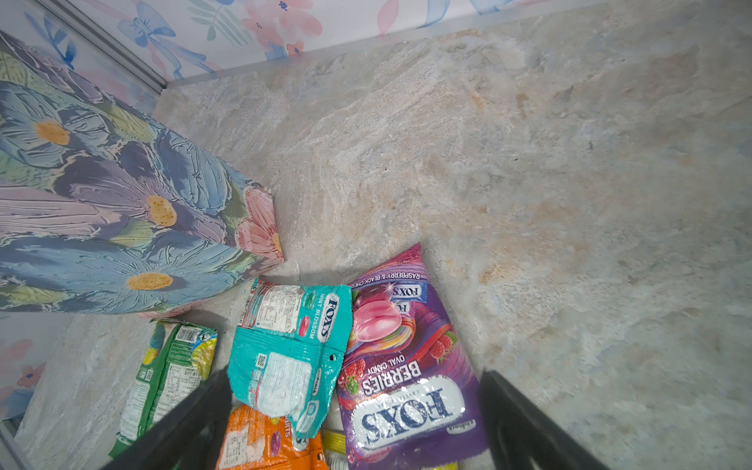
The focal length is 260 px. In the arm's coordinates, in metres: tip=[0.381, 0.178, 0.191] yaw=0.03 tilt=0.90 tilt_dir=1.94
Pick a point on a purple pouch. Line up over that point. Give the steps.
Purple pouch: pixel (406, 366)
Where the gripper would land: (421, 360)
Gap right in the image ≈ -0.012 m
Gap up in the image ≈ -0.004 m
Image right, in the arm's axes = (cos(yaw), sin(yaw)) = (cos(0.03), sin(0.03)) = (1.000, 0.030)
Image up, in the arm's axes = (-sin(yaw), cos(yaw)) = (-0.030, 1.000)
Move = gap right × image right + gap up × image up = -0.012 × (1.000, 0.030) + (-0.004) × (-0.030, 1.000) = (-0.012, -0.004) m
Target = tip + move = (0.381, 0.178) + (-0.012, -0.004) = (0.369, 0.174) m
Length of the move = √((-0.012)² + (-0.004)²) = 0.013 m
Lined up to begin with (within 0.02 m)? 0.013 < 0.02, so yes
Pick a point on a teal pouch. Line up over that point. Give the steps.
Teal pouch: pixel (285, 357)
Where the gripper would land: (421, 360)
Gap right in the image ≈ -0.128 m
Gap up in the image ≈ 0.003 m
Image right, in the arm's axes = (cos(yaw), sin(yaw)) = (cos(0.03), sin(0.03)) = (1.000, 0.030)
Image up, in the arm's axes = (-sin(yaw), cos(yaw)) = (-0.030, 1.000)
Move = gap right × image right + gap up × image up = -0.128 × (1.000, 0.030) + 0.003 × (-0.030, 1.000) = (-0.128, -0.001) m
Target = tip + move = (0.381, 0.178) + (-0.128, -0.001) = (0.253, 0.177) m
Length of the move = √((-0.128)² + (-0.001)²) = 0.128 m
Lined up to begin with (within 0.02 m)? 0.128 ≥ 0.02, so no
